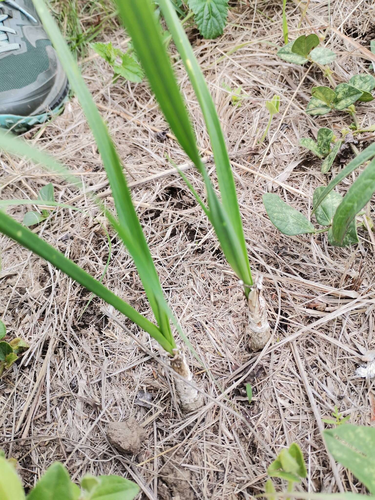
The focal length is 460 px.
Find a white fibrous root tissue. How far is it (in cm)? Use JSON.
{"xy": [258, 316], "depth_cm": 36.0}
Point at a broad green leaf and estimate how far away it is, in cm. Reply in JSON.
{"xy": [286, 216], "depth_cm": 40.7}
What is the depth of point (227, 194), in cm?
30.9
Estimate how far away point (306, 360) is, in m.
0.384
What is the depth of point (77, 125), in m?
0.555
